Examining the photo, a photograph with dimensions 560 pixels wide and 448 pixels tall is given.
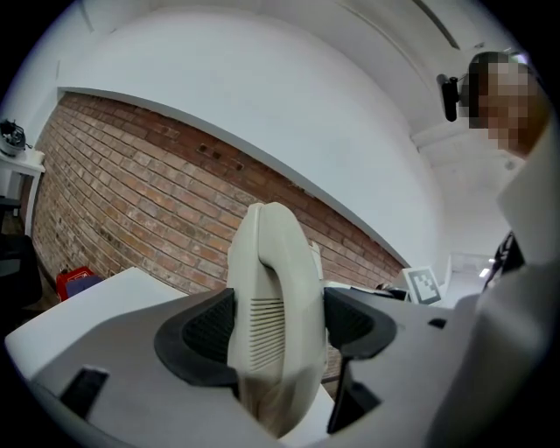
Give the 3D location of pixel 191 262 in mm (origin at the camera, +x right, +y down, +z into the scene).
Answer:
(-390, 168, 505)

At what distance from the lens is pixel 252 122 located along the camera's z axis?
44.9cm

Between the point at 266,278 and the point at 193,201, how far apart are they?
1.886 ft

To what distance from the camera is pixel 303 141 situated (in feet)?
1.704

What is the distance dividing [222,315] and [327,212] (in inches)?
29.09

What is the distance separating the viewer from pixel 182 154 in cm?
48.6

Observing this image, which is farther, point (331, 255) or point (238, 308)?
point (331, 255)

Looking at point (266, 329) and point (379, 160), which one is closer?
point (266, 329)

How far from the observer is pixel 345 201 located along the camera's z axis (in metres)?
0.591

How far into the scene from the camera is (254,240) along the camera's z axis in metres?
0.095

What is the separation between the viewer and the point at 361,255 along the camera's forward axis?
0.833m

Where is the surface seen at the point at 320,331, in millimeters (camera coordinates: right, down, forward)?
(25, 65, 66)

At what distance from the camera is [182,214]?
49.6cm

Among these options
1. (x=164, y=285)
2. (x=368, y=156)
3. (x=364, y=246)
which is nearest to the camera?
(x=164, y=285)

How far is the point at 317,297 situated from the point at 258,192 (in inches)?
22.79

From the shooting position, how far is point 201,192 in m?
0.522

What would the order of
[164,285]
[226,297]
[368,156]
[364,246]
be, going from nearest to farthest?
[226,297] → [164,285] → [368,156] → [364,246]

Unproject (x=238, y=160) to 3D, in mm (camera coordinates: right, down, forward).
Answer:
(-196, -302, 571)

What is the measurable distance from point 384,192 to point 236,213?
0.897m

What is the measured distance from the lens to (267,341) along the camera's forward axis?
0.235 feet

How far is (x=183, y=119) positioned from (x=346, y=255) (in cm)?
114.4

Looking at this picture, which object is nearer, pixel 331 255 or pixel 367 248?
pixel 331 255

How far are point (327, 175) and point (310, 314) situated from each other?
0.596 metres
